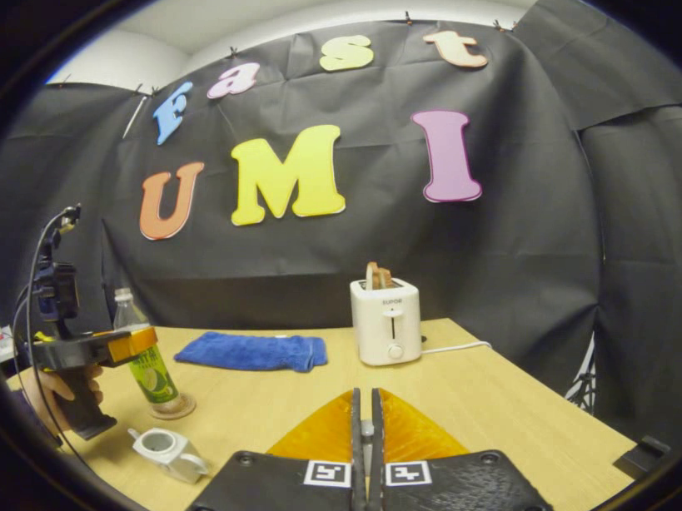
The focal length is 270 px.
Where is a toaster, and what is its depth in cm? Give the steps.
Location: (385, 323)
Edges: (353, 324), (420, 319)
Span in pixels = sqrt((420 - 353)^2 + (324 - 319)^2) = 67 px
Real span: about 12.9 cm
Distance from the camera = focal length * real span / span in pixels = 270 * 12.9 / 67 = 52.0 cm
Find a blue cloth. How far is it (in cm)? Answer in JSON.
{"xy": [250, 350], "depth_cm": 59.9}
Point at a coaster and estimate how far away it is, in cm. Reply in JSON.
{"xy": [174, 407], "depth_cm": 32.0}
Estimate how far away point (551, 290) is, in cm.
62.7
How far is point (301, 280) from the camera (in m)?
0.769
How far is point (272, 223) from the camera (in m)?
0.756
